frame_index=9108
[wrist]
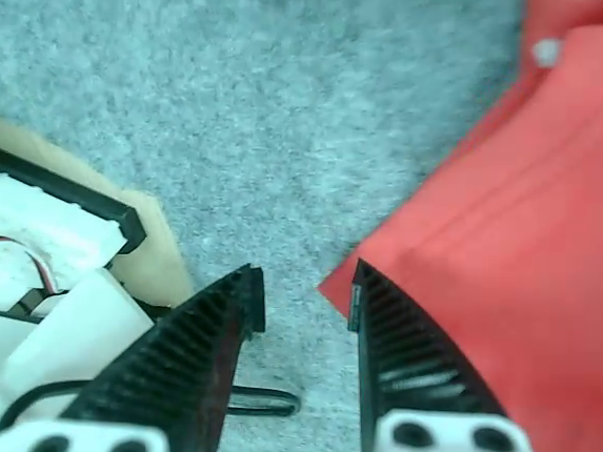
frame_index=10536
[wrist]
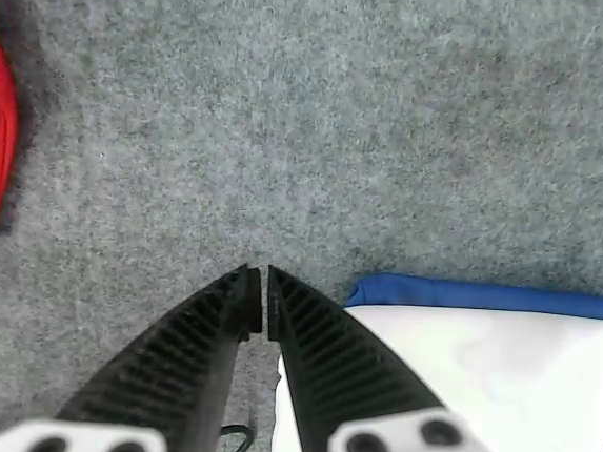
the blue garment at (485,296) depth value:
20.4cm
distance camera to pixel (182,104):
17.5cm
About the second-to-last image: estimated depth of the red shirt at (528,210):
12.6cm
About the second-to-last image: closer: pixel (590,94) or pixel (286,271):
pixel (590,94)
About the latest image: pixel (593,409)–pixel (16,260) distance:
26.2cm
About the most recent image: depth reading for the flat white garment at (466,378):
21.2cm
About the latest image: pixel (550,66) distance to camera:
17.2cm
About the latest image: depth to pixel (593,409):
22.0cm
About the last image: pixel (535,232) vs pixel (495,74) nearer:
pixel (495,74)
